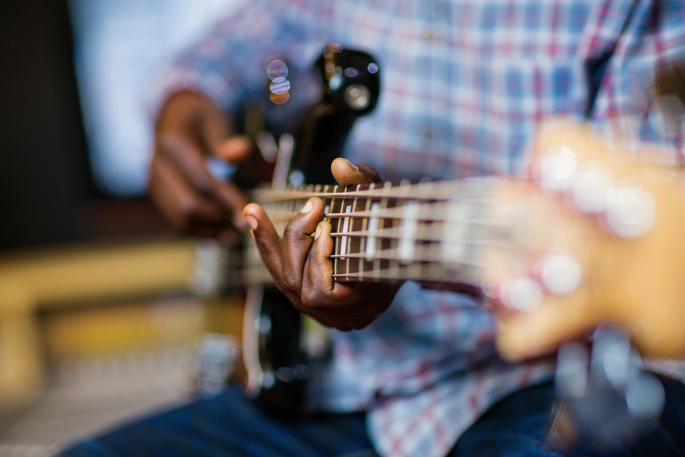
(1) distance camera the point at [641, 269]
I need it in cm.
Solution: 30.1 cm
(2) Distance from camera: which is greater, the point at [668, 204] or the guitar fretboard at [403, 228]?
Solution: The guitar fretboard at [403, 228]
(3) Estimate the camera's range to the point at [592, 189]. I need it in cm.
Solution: 31.1 cm
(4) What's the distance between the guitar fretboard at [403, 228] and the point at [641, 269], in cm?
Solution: 12.9 cm
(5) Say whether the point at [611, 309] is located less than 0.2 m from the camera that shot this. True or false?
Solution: False
